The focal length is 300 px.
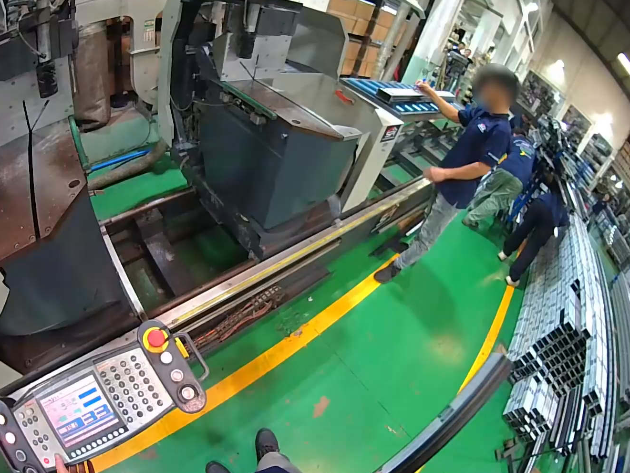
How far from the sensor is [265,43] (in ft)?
3.474

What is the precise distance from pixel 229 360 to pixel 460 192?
1.756m

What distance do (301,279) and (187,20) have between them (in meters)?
1.678

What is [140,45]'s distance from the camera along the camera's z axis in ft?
5.599

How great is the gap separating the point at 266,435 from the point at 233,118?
151.5 centimetres

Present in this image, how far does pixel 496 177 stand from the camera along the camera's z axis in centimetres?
331.0

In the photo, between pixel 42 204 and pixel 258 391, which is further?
pixel 258 391

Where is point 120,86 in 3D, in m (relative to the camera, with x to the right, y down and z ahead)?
(-1.863, -1.558, 2.177)

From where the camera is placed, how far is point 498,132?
1.456 meters

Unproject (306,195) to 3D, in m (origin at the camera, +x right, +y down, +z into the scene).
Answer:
(-0.033, -0.170, 1.209)

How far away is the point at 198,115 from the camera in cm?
136.5

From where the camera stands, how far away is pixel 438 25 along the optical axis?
5815 mm

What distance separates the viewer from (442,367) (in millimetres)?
1935

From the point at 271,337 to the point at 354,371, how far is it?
564mm

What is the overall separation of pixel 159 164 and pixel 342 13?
4.057m

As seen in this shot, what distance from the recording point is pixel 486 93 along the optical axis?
1.463 m

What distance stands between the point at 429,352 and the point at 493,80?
193.4cm

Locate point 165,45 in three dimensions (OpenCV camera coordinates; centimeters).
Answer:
(-80.1, -111.7, 125.4)

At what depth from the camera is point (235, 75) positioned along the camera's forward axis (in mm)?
1078
